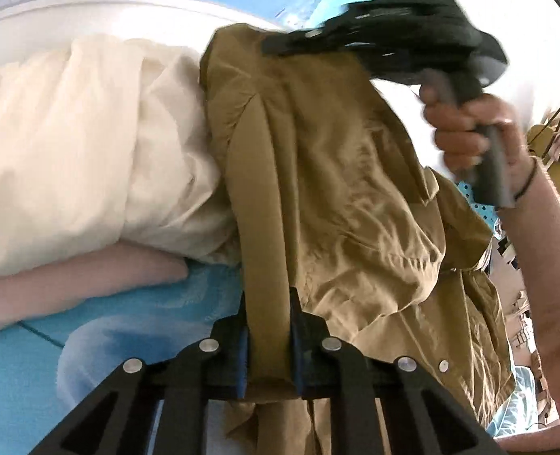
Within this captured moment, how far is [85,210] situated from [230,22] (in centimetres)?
29.8

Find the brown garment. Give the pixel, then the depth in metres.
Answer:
[345, 184], 0.153 metres

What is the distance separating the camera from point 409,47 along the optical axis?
120 mm

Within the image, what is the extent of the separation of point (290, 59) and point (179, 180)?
0.111m

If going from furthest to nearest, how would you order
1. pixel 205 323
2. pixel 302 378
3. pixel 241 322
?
pixel 205 323 → pixel 241 322 → pixel 302 378

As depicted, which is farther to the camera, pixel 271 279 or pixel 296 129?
pixel 296 129

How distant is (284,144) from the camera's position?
0.134 metres

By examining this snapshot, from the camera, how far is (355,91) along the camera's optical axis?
147mm

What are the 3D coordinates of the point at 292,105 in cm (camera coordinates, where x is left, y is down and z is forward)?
(-0.8, -7.4, 14.0)

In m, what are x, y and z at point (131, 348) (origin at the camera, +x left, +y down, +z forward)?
(0.077, 0.063, 0.103)

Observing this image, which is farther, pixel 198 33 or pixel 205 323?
pixel 198 33

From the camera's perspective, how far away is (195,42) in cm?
24.4

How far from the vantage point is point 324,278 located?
146 millimetres

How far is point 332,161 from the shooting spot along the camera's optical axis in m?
0.147

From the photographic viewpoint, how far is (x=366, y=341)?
0.557ft

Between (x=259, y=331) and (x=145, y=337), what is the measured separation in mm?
69

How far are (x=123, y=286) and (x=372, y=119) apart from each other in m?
0.189

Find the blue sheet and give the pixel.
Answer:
[23,366]

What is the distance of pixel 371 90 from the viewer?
0.146 meters
